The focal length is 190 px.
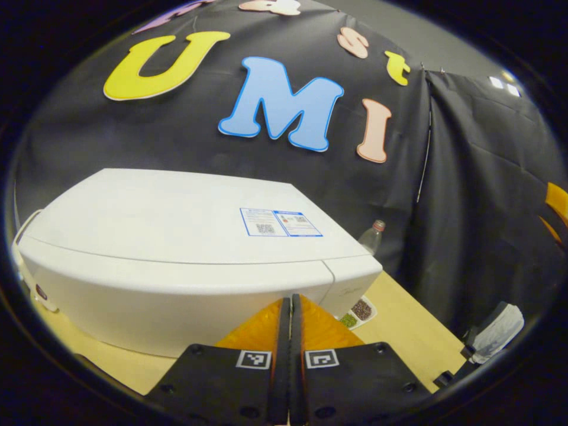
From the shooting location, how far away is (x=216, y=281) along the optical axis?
0.115 metres

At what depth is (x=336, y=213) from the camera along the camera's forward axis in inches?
26.84

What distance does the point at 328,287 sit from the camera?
15.2 centimetres

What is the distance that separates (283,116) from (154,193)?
0.441 metres

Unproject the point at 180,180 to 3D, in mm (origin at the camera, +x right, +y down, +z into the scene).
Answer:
(-160, -58, 259)

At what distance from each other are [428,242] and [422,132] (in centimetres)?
62.0

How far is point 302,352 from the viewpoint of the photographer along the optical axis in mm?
67

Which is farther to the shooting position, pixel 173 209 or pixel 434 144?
pixel 434 144

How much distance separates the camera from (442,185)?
0.656 meters

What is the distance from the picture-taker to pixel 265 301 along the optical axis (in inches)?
5.14

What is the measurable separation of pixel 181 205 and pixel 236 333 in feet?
0.540

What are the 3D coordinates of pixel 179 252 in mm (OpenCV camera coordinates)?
(-81, 34, 128)

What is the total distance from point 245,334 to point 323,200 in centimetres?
59.8

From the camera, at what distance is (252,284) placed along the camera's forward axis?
123mm

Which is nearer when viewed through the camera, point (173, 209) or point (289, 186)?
point (173, 209)

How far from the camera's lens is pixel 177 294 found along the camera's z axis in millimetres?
100

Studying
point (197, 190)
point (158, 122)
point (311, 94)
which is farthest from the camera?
point (311, 94)

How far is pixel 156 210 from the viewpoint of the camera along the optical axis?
167 millimetres

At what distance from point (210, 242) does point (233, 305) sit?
6.3 cm

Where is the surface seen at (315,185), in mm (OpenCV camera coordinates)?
(103, -104, 617)

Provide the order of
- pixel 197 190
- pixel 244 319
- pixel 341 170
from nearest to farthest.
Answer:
pixel 244 319
pixel 197 190
pixel 341 170

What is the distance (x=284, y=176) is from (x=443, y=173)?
770 millimetres

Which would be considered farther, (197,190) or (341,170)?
(341,170)
